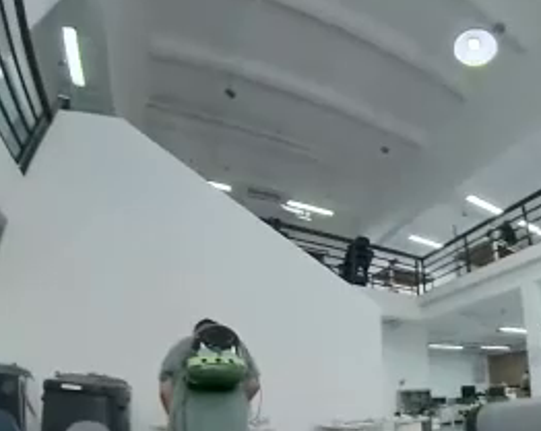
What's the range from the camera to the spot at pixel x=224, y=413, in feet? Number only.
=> 5.0
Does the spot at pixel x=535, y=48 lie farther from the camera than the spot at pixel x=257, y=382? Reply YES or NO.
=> YES
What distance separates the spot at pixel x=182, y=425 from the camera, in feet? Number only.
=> 4.9
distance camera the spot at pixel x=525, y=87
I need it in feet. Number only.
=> 11.4
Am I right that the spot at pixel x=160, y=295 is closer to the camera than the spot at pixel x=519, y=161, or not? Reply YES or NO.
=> YES
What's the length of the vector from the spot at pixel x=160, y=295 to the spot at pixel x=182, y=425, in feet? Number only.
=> 4.8
